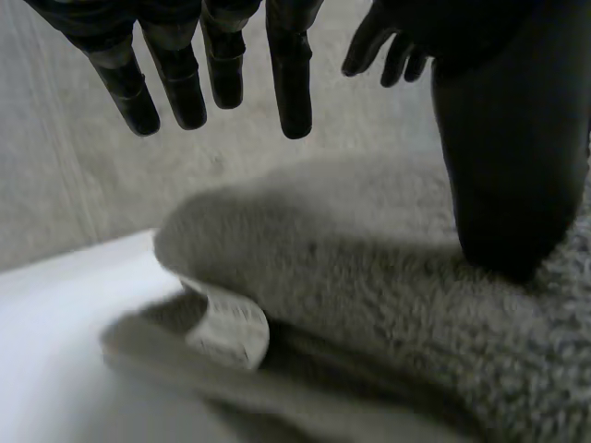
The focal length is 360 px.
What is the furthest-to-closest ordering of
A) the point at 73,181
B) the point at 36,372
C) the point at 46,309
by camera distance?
the point at 73,181 → the point at 46,309 → the point at 36,372

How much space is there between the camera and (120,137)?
0.503 m

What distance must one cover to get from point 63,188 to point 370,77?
592 mm

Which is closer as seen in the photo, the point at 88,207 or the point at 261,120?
the point at 88,207

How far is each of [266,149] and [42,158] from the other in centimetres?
32.3

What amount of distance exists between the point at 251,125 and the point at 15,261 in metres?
0.384

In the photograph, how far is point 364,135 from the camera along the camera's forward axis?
74.7cm

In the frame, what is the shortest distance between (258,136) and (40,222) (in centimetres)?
34.1

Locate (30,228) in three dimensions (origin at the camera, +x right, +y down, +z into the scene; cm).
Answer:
(-33.8, 0.5, 45.6)

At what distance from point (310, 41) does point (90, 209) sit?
46.8cm

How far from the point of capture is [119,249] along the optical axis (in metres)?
0.480

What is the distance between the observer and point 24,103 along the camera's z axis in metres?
0.442

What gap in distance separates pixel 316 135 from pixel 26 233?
0.478m

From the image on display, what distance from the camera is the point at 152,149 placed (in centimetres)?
52.7

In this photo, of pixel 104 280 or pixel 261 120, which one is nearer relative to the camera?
pixel 104 280

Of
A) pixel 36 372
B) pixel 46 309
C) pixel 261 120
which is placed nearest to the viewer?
pixel 36 372

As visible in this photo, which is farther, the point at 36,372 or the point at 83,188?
the point at 83,188

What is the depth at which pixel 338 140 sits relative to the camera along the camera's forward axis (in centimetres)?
71.2

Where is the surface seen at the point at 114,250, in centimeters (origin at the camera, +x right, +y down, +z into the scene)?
(-24.3, 3.5, 48.0)

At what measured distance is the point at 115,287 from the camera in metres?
0.391

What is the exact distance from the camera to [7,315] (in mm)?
389

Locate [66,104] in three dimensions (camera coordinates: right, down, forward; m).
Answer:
(-0.298, -0.155, 0.465)

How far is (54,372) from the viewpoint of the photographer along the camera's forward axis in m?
0.287
